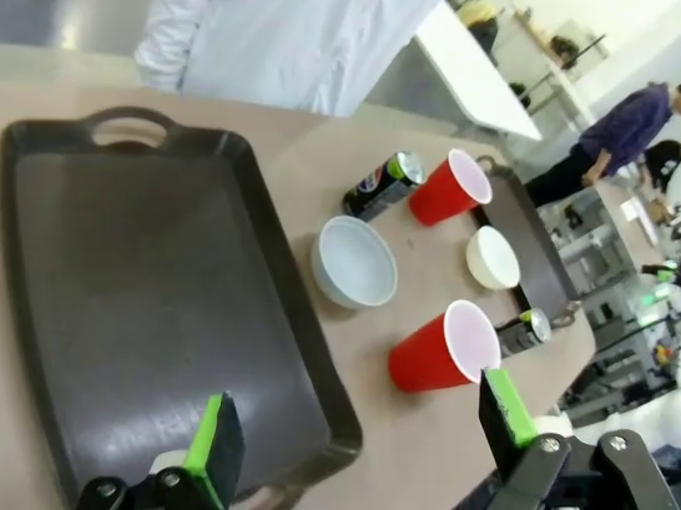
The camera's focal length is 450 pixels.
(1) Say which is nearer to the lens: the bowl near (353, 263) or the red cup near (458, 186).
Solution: the bowl
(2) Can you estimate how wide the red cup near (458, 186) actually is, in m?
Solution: 0.077 metres
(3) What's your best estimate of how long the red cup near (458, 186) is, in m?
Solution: 0.131 metres
